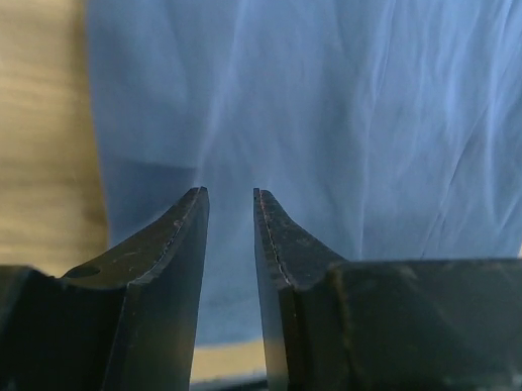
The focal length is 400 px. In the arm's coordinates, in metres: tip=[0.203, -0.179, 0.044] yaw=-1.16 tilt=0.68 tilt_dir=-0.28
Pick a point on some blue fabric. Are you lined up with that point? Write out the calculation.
Blue fabric: pixel (355, 62)
Spot straight below the gripper: (196, 164)
Error right in the image ≈ 0.084 m
Error up in the image ≈ 0.040 m
Image right, in the arm's axes = (cos(yaw), sin(yaw)) = (cos(-1.16), sin(-1.16)) = (0.399, -0.917)
Image up, in the arm's axes = (-sin(yaw), cos(yaw)) = (0.917, 0.399)
Move = error right × image right + error up × image up = 0.084 × (0.399, -0.917) + 0.040 × (0.917, 0.399) = (0.070, -0.061) m
New position = tip + move = (0.203, -0.179) + (0.070, -0.061) = (0.273, -0.240) m
Distance to move = √(0.070² + (-0.061)²) = 0.093 m
Lined up (within 0.02 m)? 0.093 ≥ 0.02, so no
